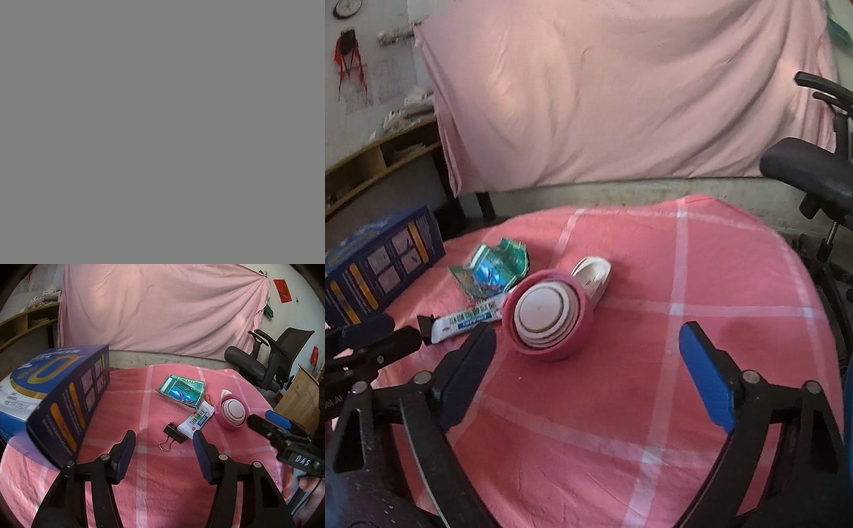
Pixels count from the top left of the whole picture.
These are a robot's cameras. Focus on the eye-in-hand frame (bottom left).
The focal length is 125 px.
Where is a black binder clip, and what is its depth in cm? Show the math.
Pixel: (173, 436)
Opposite edges: (160, 449), (178, 430)
Size in pixels = √((178 - 160)² + (449 - 430)²) = 26 px
Physical size ≈ 2.8 cm
Distance = focal length · physical size / size in pixels = 125 · 2.8 / 26 = 13.5 cm
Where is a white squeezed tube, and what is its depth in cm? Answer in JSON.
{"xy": [198, 419], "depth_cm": 15.5}
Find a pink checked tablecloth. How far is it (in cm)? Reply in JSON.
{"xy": [142, 467], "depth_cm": 10.6}
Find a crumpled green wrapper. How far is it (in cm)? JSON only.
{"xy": [183, 391], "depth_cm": 19.7}
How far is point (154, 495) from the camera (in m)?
0.09
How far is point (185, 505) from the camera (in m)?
0.08
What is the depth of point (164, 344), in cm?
99.8
